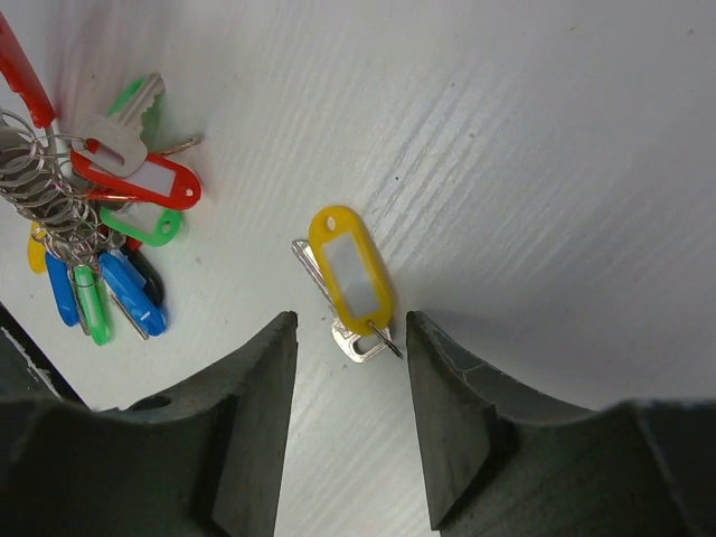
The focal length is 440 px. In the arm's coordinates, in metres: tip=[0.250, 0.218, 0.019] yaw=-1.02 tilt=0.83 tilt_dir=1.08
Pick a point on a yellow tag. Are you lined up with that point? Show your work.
Yellow tag: at (348, 269)
Spot straight below the gripper: (366, 311)
Error right in the image ≈ -0.008 m
Error up in the image ≈ 0.016 m
Image right, in the arm's axes = (cos(yaw), sin(yaw)) = (cos(-1.02), sin(-1.02)) = (0.523, -0.852)
Image up, in the arm's axes = (-sin(yaw), cos(yaw)) = (0.852, 0.523)
Move = error right × image right + error up × image up = -0.008 × (0.523, -0.852) + 0.016 × (0.852, 0.523) = (0.009, 0.015) m
Goal = tip + move = (0.250, 0.218) + (0.009, 0.015) = (0.259, 0.233) m
Distance to move = √(0.009² + 0.015²) = 0.017 m
Lined up (within 0.02 m)? 0.017 < 0.02, so yes
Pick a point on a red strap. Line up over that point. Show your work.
Red strap: at (21, 66)
Spot straight below the gripper: (366, 311)
Error right in the image ≈ -0.163 m
Error up in the image ≈ 0.098 m
Image right, in the arm's axes = (cos(yaw), sin(yaw)) = (cos(-1.02), sin(-1.02)) = (0.523, -0.852)
Image up, in the arm's axes = (-sin(yaw), cos(yaw)) = (0.852, 0.523)
Move = error right × image right + error up × image up = -0.163 × (0.523, -0.852) + 0.098 × (0.852, 0.523) = (-0.002, 0.190) m
Goal = tip + move = (0.250, 0.218) + (-0.002, 0.190) = (0.248, 0.408) m
Distance to move = √((-0.002)² + 0.190²) = 0.190 m
Lined up before moving (within 0.02 m)? 0.190 ≥ 0.02, so no
